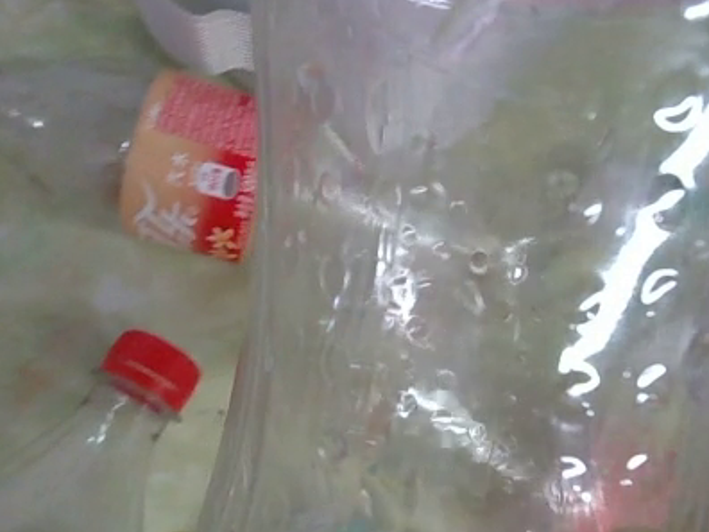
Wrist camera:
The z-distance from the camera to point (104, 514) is 242 mm.
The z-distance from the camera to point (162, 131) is 235 mm.
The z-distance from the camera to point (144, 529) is 242 mm.
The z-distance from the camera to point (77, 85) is 249 mm.
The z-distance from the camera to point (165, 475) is 251 mm.
